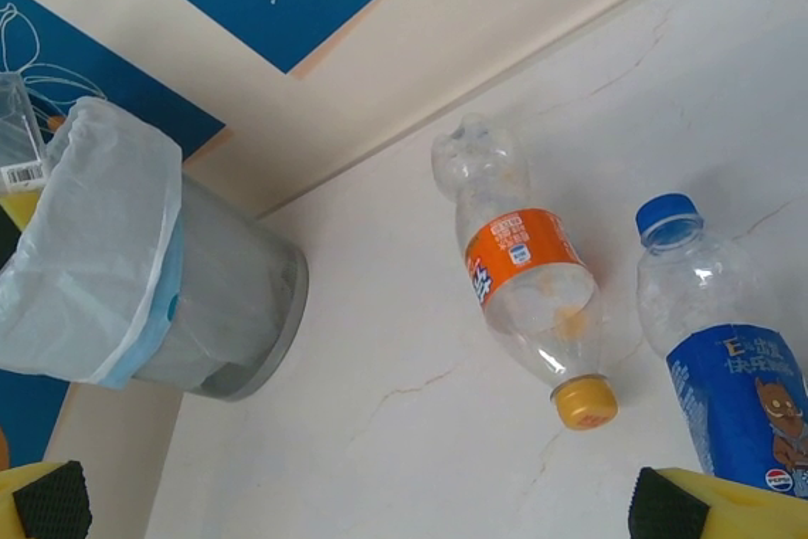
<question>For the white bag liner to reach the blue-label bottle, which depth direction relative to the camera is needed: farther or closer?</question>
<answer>closer</answer>
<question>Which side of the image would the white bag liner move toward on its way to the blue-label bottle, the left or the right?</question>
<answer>right</answer>
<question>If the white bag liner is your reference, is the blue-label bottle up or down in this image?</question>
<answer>down</answer>
